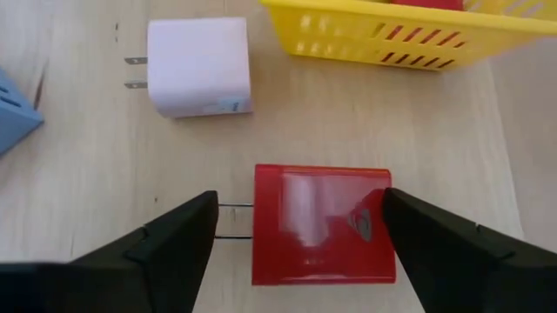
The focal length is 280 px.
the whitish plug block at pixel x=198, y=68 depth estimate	11.2 centimeters
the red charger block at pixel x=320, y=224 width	4.8 centimeters
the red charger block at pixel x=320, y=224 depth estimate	10.3 centimeters
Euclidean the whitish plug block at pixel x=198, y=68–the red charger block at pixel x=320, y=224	7.7 centimeters
